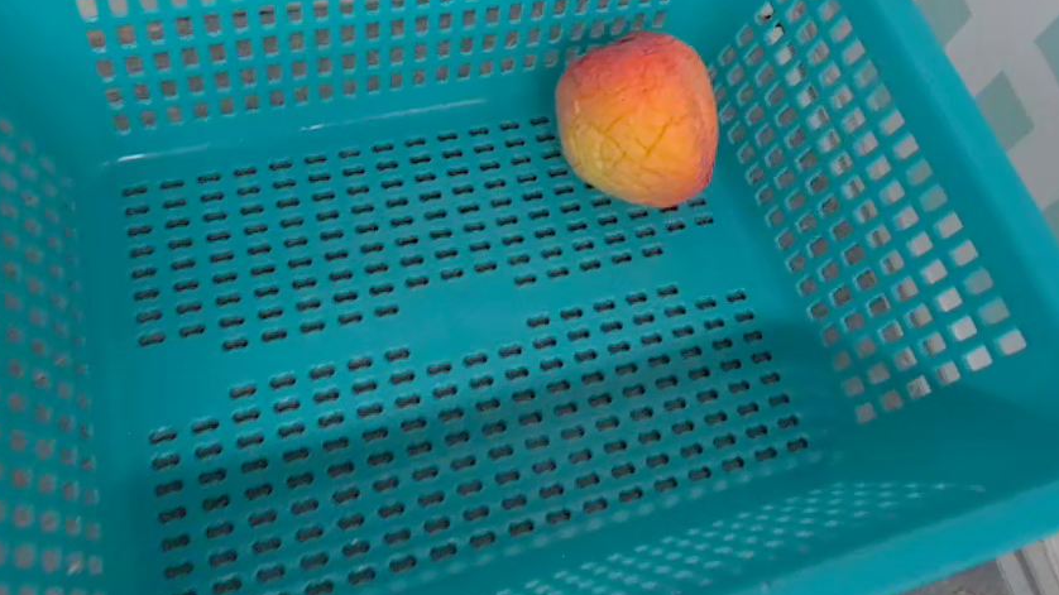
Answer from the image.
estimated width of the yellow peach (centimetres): 6.5
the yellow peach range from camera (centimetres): 34.2
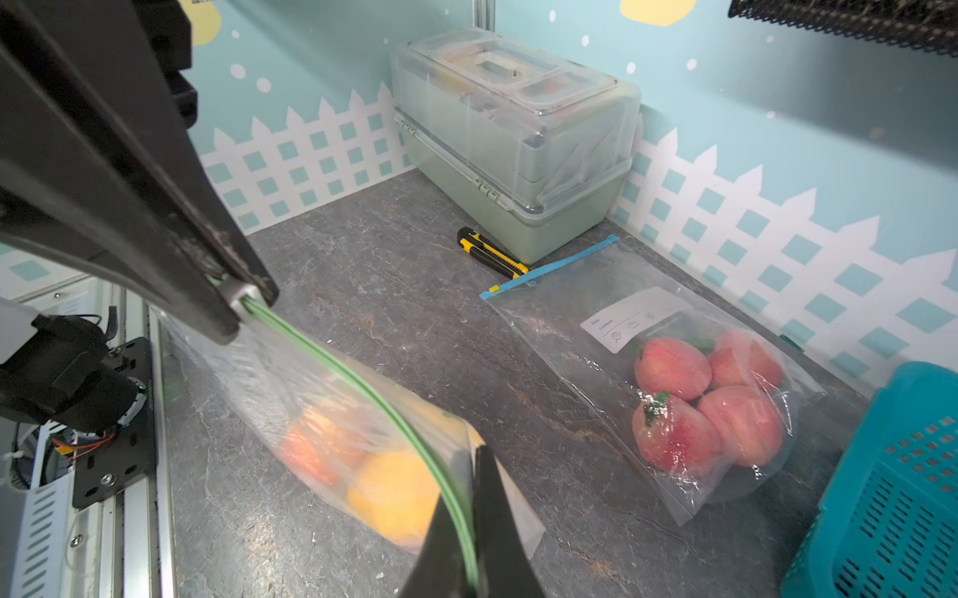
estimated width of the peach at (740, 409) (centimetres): 6.0
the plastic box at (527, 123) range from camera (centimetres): 40.8
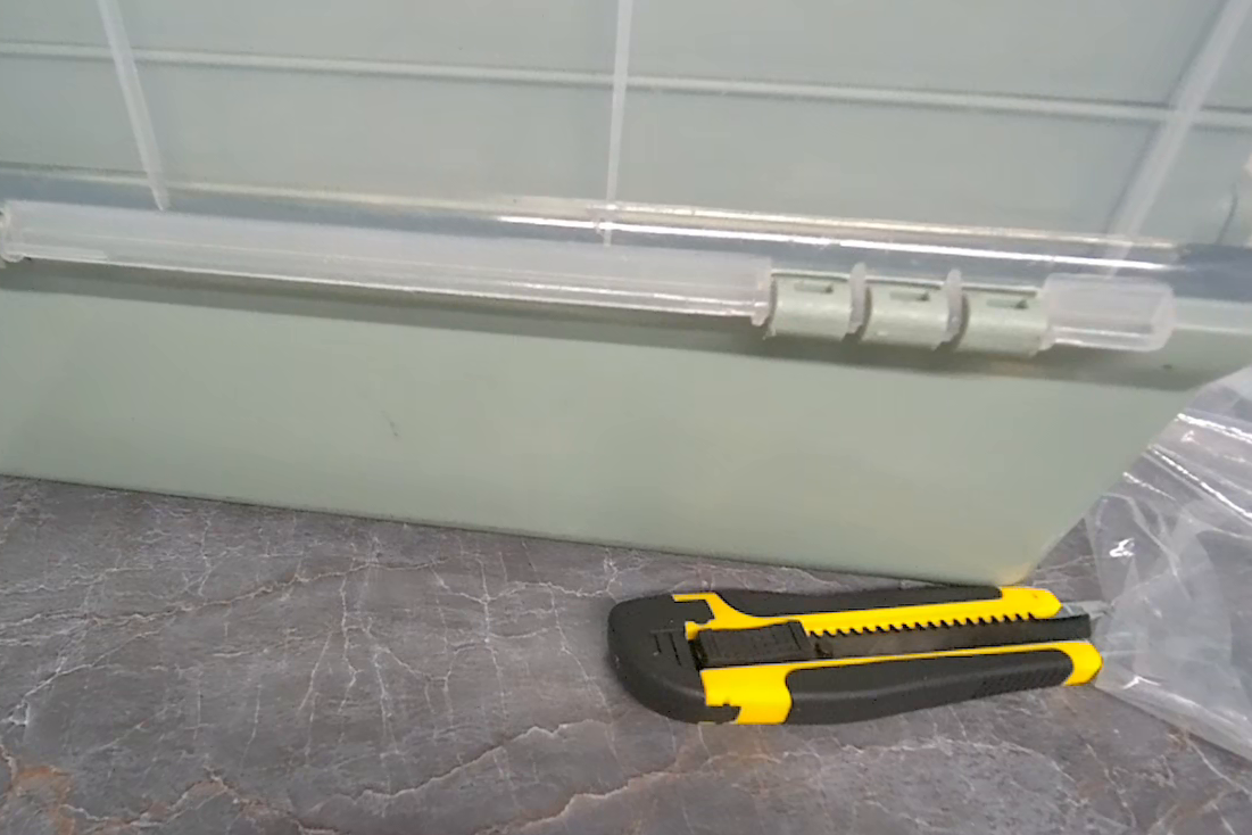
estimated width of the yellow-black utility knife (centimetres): 3.8
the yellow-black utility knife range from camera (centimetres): 21.3
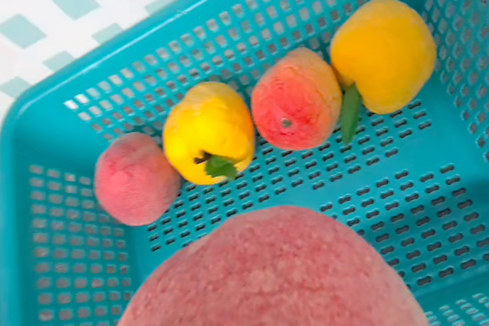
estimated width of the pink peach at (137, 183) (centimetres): 6.1
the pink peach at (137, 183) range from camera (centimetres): 30.7
